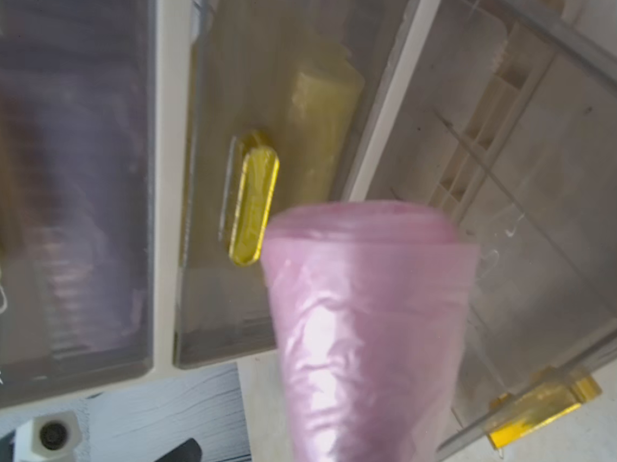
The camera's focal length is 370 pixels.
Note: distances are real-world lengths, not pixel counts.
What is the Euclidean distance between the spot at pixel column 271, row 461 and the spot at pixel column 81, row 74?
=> ~0.546 meters.
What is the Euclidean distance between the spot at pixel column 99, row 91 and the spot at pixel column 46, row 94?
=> ~0.011 meters.
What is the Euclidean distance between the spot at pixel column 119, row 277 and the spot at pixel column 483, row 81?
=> ~0.192 meters.
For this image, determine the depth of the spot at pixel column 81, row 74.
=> ~0.105 meters.
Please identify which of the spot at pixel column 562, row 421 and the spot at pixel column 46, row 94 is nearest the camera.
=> The spot at pixel column 46, row 94.
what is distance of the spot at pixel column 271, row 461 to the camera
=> ~0.526 meters.
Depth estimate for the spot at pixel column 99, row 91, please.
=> ~0.108 meters.
